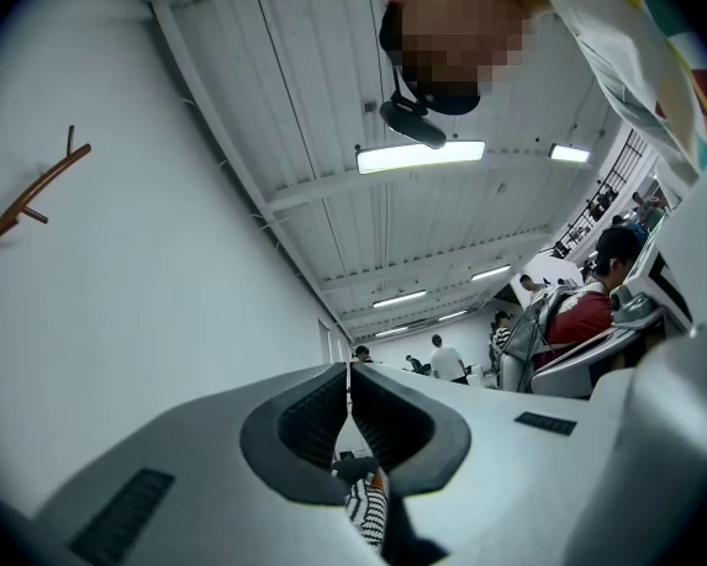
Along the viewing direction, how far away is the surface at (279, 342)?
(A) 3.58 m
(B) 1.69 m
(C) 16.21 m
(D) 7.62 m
(B) 1.69 m
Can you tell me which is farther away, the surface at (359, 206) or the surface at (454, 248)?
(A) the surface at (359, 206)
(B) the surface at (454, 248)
(B) the surface at (454, 248)
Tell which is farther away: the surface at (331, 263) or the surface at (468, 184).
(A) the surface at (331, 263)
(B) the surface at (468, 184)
(A) the surface at (331, 263)
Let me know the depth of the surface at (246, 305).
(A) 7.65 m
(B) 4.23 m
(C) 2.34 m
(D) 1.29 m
(D) 1.29 m
